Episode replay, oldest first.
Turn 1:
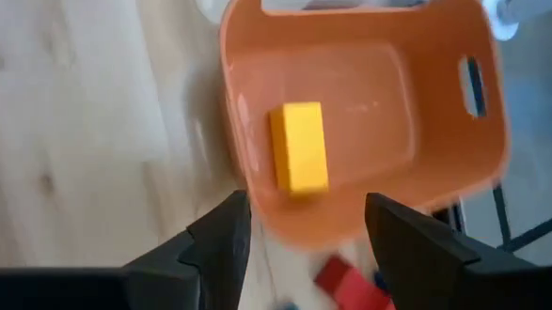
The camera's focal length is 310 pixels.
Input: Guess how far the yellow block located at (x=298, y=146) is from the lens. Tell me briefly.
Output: Looks like 22.0cm.
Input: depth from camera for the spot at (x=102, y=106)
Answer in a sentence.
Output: It's roughly 19.7cm from the lens.
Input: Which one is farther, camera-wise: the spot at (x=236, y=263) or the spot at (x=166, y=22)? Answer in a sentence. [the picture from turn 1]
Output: It's the spot at (x=166, y=22).
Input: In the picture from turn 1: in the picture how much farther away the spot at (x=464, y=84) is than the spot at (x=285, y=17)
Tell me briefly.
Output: Looks like 4.7cm.
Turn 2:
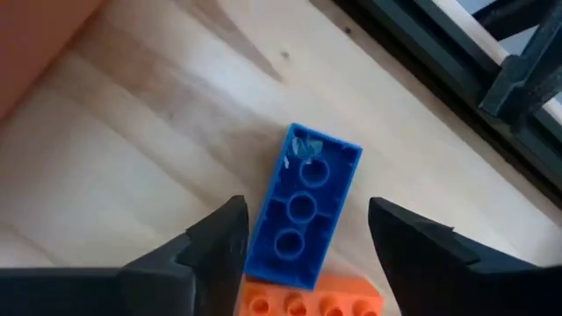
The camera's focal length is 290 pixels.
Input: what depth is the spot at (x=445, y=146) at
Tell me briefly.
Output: Roughly 14.5cm.
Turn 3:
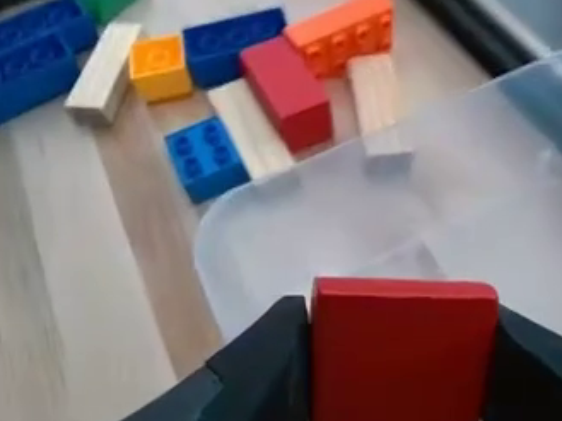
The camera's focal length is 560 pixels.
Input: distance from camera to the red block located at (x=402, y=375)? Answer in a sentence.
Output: The camera is 8.7cm from the red block located at (x=402, y=375).
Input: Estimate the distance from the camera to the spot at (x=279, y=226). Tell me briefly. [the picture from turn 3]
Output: Close to 28.7cm.
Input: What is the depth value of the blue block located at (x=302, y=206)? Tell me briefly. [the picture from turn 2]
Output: Looks like 12.4cm.
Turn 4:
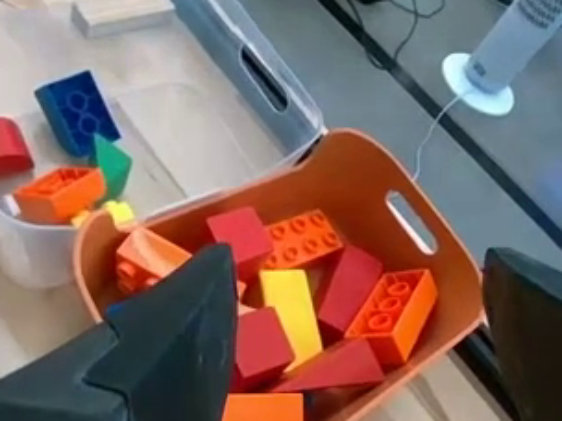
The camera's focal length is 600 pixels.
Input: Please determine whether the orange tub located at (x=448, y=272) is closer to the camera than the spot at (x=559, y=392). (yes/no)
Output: No
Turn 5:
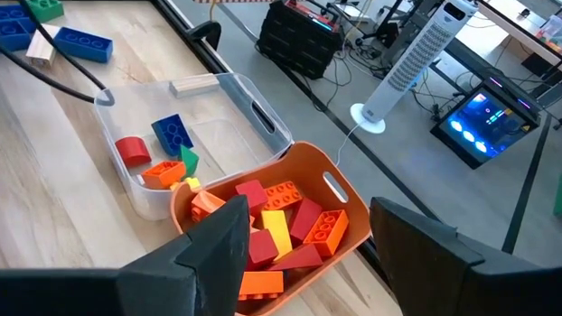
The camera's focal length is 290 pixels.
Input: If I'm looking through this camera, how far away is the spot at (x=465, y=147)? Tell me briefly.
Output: 253.8cm, roughly.
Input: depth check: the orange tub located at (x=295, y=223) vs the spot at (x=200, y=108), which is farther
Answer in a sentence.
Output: The farther one is the spot at (x=200, y=108).
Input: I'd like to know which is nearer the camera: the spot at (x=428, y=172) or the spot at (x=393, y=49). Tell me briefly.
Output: The spot at (x=428, y=172).
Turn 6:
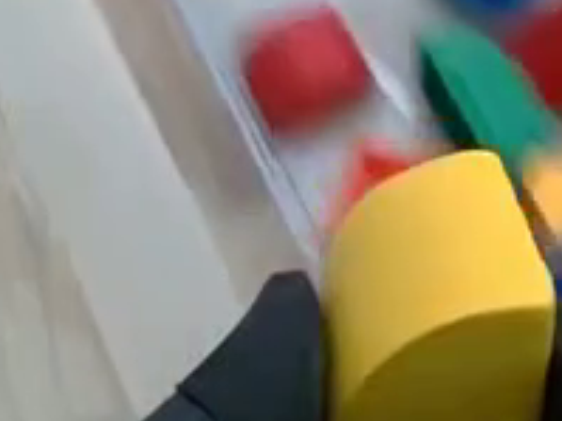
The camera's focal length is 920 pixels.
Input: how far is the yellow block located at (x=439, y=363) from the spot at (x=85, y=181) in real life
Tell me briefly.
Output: Roughly 24.1cm.
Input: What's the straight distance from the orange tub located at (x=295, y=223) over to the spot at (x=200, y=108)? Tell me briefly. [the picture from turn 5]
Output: Best guess: 23.6cm.
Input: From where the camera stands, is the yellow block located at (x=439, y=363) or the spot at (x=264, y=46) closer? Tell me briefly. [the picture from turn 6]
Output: The yellow block located at (x=439, y=363), I think.
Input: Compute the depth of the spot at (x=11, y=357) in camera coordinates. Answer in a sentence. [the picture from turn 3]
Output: The spot at (x=11, y=357) sits about 26.7cm away.
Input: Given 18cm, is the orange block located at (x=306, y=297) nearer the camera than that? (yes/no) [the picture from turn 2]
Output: Yes
